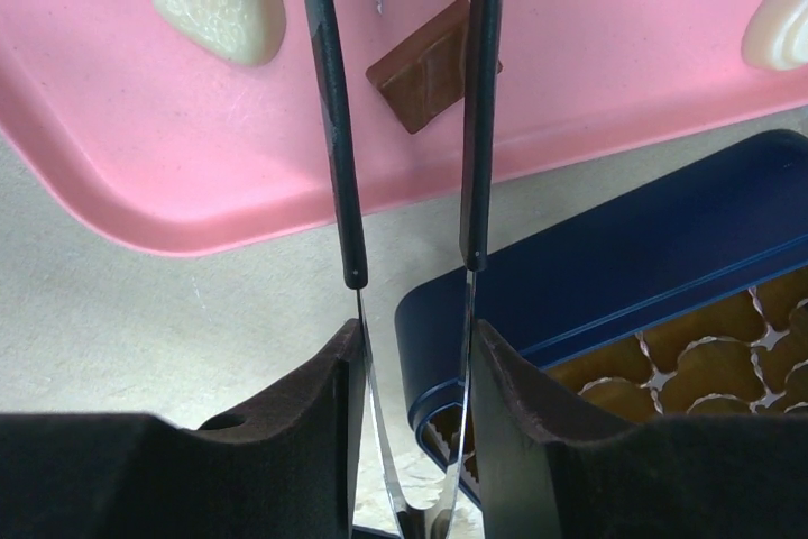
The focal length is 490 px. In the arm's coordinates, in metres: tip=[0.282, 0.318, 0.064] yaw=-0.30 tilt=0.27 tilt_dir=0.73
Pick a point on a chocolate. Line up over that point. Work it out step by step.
Chocolate: pixel (415, 78)
Where the gripper would land: (400, 234)
Gap right in the picture ~ 0.004 m
Gap up in the picture ~ 0.064 m
Picture right, in the arm's axes = (cos(yaw), sin(yaw)) = (cos(-0.30), sin(-0.30)) = (0.955, -0.296)
Picture up, in the arm's axes = (-sin(yaw), cos(yaw)) = (0.296, 0.955)
Move = gap right * picture right + gap up * picture up = 0.004 * (0.955, -0.296) + 0.064 * (0.296, 0.955) = (0.023, 0.060) m
Goal = tip + move = (0.282, 0.318) + (0.023, 0.060) = (0.305, 0.378) m
Distance to move = sqrt(0.023**2 + 0.060**2) = 0.064 m
Lined up already (within 0.02 m)? 0.064 >= 0.02, so no
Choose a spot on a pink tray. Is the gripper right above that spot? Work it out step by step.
Pink tray: pixel (167, 139)
Where the gripper would land: (400, 234)
Gap right in the picture ~ -0.071 m
Gap up in the picture ~ 0.045 m
Picture right, in the arm's axes = (cos(yaw), sin(yaw)) = (cos(-0.30), sin(-0.30)) = (0.955, -0.296)
Picture up, in the arm's axes = (-sin(yaw), cos(yaw)) = (0.296, 0.955)
Move = gap right * picture right + gap up * picture up = -0.071 * (0.955, -0.296) + 0.045 * (0.296, 0.955) = (-0.054, 0.064) m
Goal = tip + move = (0.282, 0.318) + (-0.054, 0.064) = (0.228, 0.382) m
Distance to move = sqrt((-0.054)**2 + 0.064**2) = 0.084 m
Lined up (within 0.02 m)? 0.084 >= 0.02, so no
